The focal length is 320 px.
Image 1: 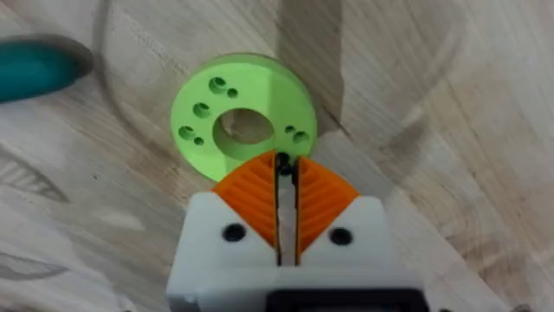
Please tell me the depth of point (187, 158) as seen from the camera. Somewhere near 19.5 cm.
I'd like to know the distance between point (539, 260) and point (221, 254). Somewhere around 30.3 cm.
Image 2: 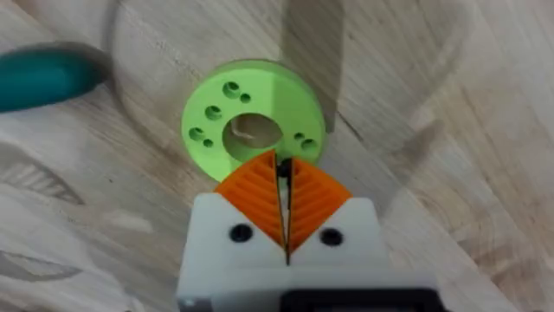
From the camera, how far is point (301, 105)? The camera is 17.8 cm from point (301, 105).
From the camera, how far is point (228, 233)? 14.2 cm or so.
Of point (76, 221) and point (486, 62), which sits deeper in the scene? Point (76, 221), I'd say.
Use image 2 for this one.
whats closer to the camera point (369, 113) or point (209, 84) Going with point (209, 84).
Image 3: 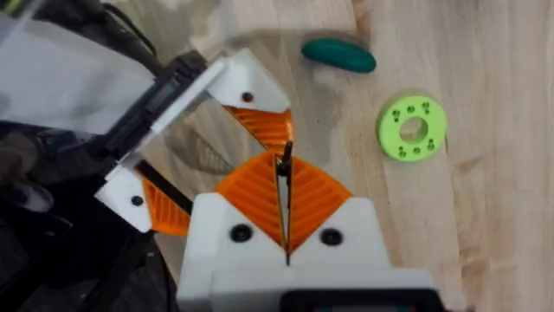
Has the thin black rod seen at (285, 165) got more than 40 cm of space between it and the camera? No
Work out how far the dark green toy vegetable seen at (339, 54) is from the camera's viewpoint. Close to 36.7 cm.
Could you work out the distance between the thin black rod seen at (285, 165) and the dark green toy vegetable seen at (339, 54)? I'd say 23.0 cm.
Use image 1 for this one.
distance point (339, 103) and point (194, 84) 9.0 cm
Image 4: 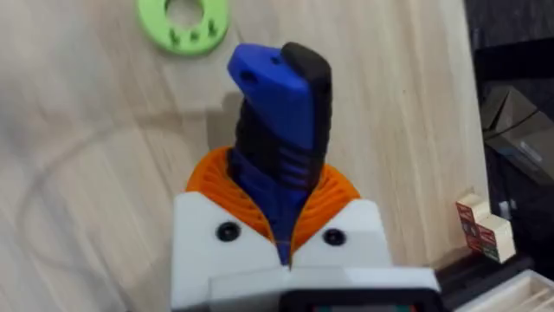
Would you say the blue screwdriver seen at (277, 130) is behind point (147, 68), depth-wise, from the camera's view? No
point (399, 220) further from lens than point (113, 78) Yes
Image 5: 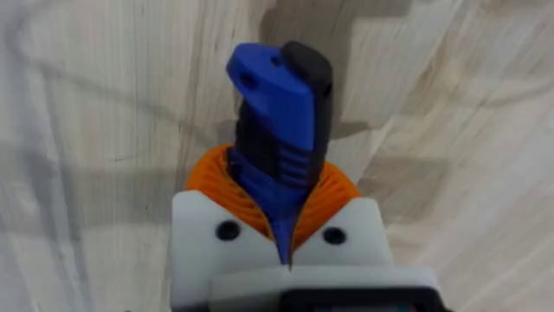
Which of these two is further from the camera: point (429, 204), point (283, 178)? It's point (429, 204).
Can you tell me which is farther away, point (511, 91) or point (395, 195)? point (395, 195)
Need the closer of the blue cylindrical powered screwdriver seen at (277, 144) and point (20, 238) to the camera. The blue cylindrical powered screwdriver seen at (277, 144) is nearer.
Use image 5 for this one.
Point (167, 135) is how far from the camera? Looks like 22.8 cm.
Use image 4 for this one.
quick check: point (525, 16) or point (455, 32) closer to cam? Point (455, 32), it seems.
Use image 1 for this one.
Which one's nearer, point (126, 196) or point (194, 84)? That would be point (194, 84).
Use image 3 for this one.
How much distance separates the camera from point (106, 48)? 19.3 cm.
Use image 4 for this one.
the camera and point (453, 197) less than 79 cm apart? Yes
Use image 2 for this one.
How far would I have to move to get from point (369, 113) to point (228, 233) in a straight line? Approximately 11.7 cm.
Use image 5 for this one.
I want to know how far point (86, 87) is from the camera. Roughly 20.8 cm from the viewpoint.
